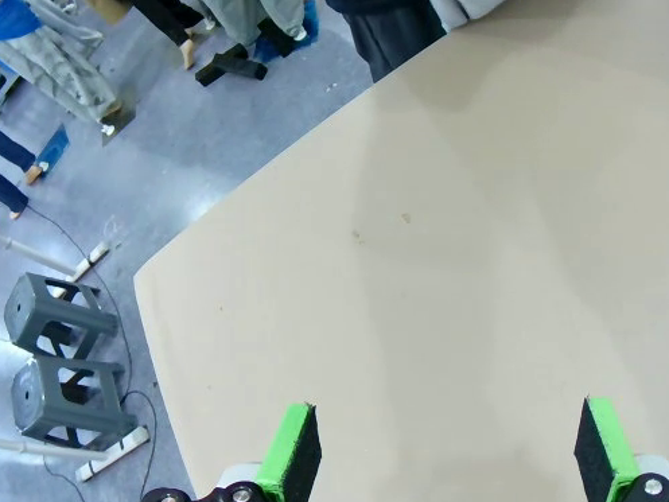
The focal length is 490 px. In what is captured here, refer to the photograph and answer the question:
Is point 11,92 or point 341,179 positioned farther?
point 11,92

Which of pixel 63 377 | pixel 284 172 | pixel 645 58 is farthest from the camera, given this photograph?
pixel 63 377

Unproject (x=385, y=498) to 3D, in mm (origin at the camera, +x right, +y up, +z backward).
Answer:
(45, -230, -410)

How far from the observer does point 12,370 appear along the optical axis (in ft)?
7.427

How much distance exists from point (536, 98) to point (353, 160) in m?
0.218

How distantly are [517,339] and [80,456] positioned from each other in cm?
181.0

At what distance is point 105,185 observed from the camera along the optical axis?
7.730 ft

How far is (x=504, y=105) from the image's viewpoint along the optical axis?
19.28 inches

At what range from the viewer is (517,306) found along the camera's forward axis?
16.40 inches

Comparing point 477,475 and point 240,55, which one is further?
point 240,55

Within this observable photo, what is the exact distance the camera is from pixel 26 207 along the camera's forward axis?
2771 millimetres

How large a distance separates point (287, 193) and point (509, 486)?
1.327ft

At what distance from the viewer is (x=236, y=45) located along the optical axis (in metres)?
2.175

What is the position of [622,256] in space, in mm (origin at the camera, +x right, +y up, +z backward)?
(258, -4, -385)

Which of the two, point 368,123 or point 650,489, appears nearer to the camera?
point 650,489

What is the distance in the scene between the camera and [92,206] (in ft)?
7.736

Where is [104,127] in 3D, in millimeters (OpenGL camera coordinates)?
(-1305, 698, -2485)

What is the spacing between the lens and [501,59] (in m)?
0.511

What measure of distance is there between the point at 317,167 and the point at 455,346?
0.886 ft

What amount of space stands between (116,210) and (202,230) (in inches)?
72.72

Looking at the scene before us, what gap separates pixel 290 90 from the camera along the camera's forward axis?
1.955m

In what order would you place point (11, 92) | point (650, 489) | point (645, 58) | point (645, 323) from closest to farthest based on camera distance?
point (650, 489) < point (645, 323) < point (645, 58) < point (11, 92)

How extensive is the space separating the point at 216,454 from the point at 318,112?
153.6 centimetres
